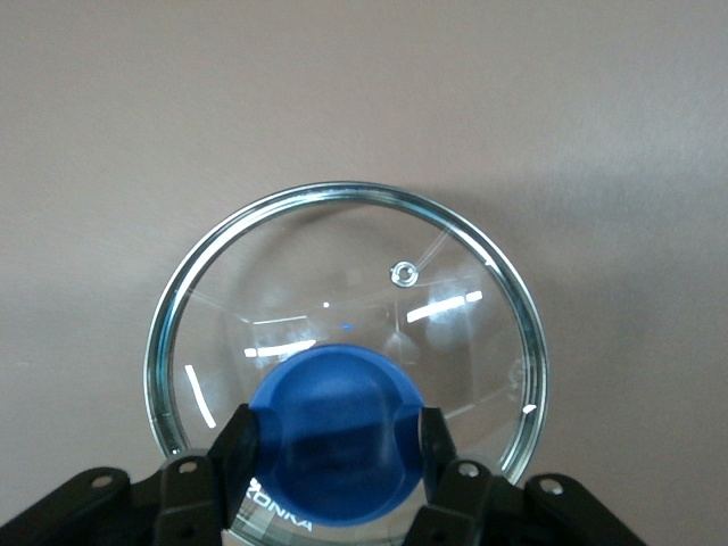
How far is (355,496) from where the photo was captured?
0.450ft

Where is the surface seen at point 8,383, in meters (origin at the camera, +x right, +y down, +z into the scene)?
(-0.199, 0.059, 0.242)

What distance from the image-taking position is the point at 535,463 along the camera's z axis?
0.237 metres

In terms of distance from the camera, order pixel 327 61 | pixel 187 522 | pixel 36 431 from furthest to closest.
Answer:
pixel 36 431
pixel 327 61
pixel 187 522

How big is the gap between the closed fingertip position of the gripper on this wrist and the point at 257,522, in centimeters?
6.5

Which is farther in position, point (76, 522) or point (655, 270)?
point (655, 270)

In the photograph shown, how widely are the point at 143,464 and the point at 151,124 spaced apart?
185mm

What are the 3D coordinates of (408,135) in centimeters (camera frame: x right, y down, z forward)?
(2.1, -7.3, 22.5)

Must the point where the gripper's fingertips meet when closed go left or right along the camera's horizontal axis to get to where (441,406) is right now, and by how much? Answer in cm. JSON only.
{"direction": "right", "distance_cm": 4.8}

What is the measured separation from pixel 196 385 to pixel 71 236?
104mm

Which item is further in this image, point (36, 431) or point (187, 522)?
point (36, 431)

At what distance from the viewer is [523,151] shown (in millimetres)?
224

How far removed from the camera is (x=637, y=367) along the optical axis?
9.09 inches

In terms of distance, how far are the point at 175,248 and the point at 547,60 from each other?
21.5 cm

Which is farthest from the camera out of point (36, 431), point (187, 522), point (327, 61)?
point (36, 431)

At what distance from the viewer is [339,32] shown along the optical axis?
0.222 m

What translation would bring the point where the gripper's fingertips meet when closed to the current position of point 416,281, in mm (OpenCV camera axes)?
(35, -60, 55)

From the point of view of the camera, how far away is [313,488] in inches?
5.43

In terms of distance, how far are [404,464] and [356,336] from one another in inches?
3.56

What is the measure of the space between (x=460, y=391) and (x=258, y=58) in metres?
0.198

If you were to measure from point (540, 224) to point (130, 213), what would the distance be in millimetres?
216

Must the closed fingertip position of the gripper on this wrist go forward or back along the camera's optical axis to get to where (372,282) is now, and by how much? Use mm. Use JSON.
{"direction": "forward", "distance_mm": 57}

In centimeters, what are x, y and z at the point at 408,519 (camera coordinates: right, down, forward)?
(2.0, 11.7, 21.2)

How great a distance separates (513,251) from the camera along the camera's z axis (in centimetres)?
22.8

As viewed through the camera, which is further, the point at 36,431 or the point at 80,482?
the point at 36,431

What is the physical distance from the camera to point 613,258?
8.93 inches

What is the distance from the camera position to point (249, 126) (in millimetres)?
227
